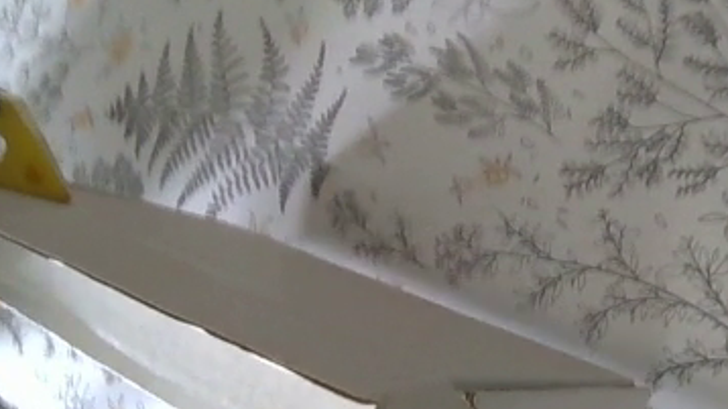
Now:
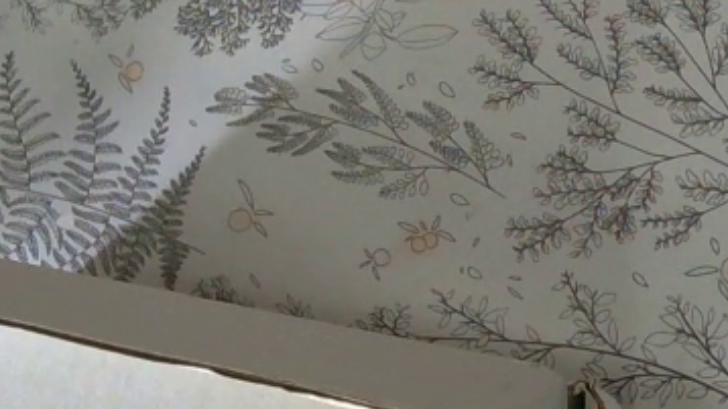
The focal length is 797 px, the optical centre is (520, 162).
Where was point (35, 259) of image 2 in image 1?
[227, 168]
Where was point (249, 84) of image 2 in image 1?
[380, 40]
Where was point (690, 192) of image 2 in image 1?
[711, 149]
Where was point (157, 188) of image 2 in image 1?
[312, 119]
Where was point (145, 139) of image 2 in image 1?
[306, 81]
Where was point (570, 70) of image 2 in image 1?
[625, 39]
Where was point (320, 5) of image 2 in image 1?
out of view
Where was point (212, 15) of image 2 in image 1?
out of view
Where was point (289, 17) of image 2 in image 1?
out of view
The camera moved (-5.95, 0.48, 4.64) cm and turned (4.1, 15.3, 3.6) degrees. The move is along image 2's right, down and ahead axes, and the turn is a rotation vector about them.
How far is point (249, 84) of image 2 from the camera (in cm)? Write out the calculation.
In image 1: (380, 40)
Lens distortion: small
Without the rotation = (380, 40) rotated by (-4.1, -15.3, -3.6) degrees = (140, 107)
Parallax in x = 140 - 249 = -109 px
Pixels from centre = 140 - 520 = -380 px
Depth = (focal length × move right - pixels from centre × move ahead) / parallax = (797 × (-5.95) - (-380) × 4.64) / (-109) = (-4742.15 - (-1763.2)) / (-109) = -2978.95 / (-109) = 27.3 cm
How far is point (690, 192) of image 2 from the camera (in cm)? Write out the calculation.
In image 1: (711, 149)
Lens distortion: small
Without the rotation = (711, 149) rotated by (-4.1, -15.3, -3.6) degrees = (495, 201)
Parallax in x = 495 - 690 = -195 px
Pixels from centre = 495 - 520 = -25 px
Depth = (focal length × move right - pixels from centre × move ahead) / parallax = (797 × (-5.95) - (-25) × 4.64) / (-195) = (-4742.15 - (-116)) / (-195) = -4626.15 / (-195) = 23.7 cm
